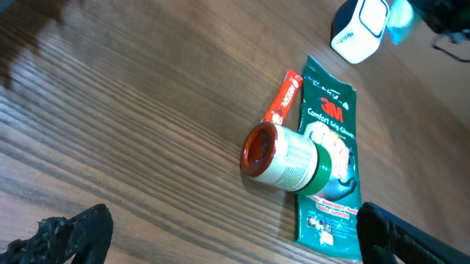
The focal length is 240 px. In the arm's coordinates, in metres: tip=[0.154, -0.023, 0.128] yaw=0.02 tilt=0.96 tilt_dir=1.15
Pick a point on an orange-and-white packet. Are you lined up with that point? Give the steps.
Orange-and-white packet: pixel (280, 107)
Where the gripper would land if lowered vertically: (148, 220)
Error right in the image ≈ 0.155 m
Error up in the image ≈ 0.152 m
Image right, in the arm's axes = (cos(yaw), sin(yaw)) = (cos(0.02), sin(0.02)) = (1.000, 0.020)
Image up, in the arm's axes = (-sin(yaw), cos(yaw)) = (-0.020, 1.000)
Move = error right · image right + error up · image up = 0.155 · (1.000, 0.020) + 0.152 · (-0.020, 1.000) = (0.152, 0.155) m
New position = tip + move = (0.154, -0.023) + (0.152, 0.155) = (0.306, 0.132) m
Length of the move = √(0.152² + 0.155²) = 0.217 m
Lined up (within 0.02 m)? 0.217 ≥ 0.02, so no
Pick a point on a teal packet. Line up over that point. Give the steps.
Teal packet: pixel (328, 208)
Where the gripper would land if lowered vertically: (148, 220)
Error right in the image ≈ 0.230 m
Error up in the image ≈ 0.019 m
Image right, in the arm's axes = (cos(yaw), sin(yaw)) = (cos(0.02), sin(0.02)) = (1.000, 0.020)
Image up, in the arm's axes = (-sin(yaw), cos(yaw)) = (-0.020, 1.000)
Move = error right · image right + error up · image up = 0.230 · (1.000, 0.020) + 0.019 · (-0.020, 1.000) = (0.230, 0.024) m
New position = tip + move = (0.154, -0.023) + (0.230, 0.024) = (0.384, 0.001) m
Length of the move = √(0.230² + 0.024²) = 0.231 m
Lined up to begin with (within 0.02 m)? 0.231 ≥ 0.02, so no
